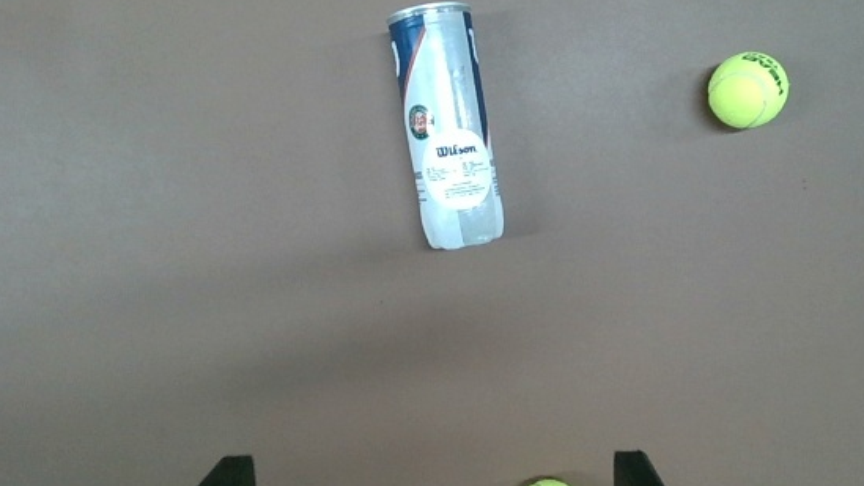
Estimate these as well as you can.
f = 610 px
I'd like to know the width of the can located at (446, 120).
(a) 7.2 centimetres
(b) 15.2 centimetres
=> (a) 7.2 centimetres
